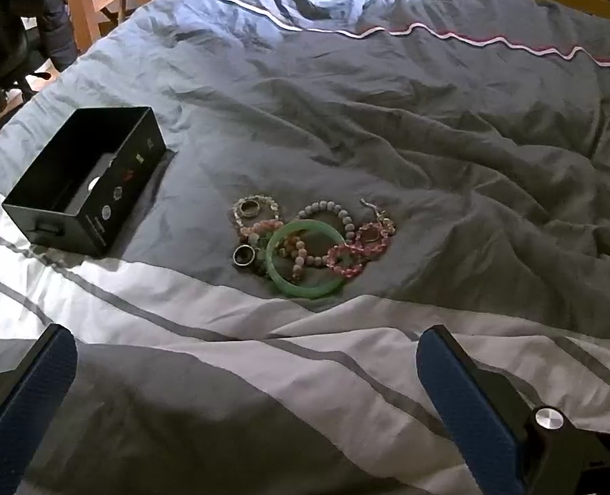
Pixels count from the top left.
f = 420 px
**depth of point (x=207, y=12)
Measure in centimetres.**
It's 61.3 centimetres away.

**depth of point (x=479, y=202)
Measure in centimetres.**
It's 36.0 centimetres away.

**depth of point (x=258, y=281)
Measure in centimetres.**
It's 36.4 centimetres away.

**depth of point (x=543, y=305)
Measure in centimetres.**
It's 29.7 centimetres away.

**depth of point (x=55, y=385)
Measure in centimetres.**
It's 9.1 centimetres away.

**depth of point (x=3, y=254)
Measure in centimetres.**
It's 38.5 centimetres away.

